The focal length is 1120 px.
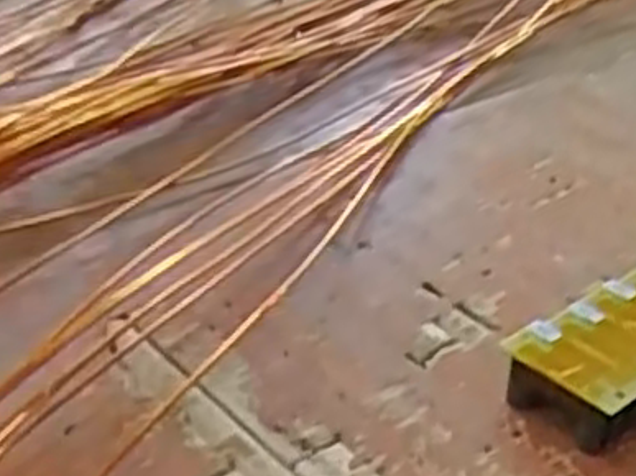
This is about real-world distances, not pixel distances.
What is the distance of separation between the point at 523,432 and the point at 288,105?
15.02 inches

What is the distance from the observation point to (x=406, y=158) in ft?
2.697

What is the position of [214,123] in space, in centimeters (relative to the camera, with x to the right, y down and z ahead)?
(-7.9, -8.8, 86.3)

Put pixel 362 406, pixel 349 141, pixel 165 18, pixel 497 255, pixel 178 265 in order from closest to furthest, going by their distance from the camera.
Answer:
pixel 362 406
pixel 178 265
pixel 497 255
pixel 349 141
pixel 165 18

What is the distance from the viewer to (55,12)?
103.9 centimetres

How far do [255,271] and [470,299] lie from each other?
130mm

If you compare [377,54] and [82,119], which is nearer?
[82,119]

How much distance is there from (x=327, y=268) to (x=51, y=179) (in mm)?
213

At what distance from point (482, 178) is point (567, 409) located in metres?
0.269

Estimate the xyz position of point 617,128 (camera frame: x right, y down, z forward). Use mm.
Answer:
(236, -86, 880)

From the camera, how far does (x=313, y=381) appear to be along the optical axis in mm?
601

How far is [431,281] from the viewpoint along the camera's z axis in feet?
2.248

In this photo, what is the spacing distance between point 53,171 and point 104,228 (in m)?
0.081

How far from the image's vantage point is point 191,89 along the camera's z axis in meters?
0.857

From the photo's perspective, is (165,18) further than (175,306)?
Yes

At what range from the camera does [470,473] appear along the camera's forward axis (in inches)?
21.43

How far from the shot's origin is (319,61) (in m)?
0.932

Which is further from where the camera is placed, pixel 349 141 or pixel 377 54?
pixel 377 54

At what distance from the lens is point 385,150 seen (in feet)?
2.705

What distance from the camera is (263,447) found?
55.6 cm

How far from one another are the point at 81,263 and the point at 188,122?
0.199 meters

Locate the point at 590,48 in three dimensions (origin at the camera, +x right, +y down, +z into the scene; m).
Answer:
(0.247, -0.172, 1.009)

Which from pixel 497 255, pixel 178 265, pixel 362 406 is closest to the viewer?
pixel 362 406
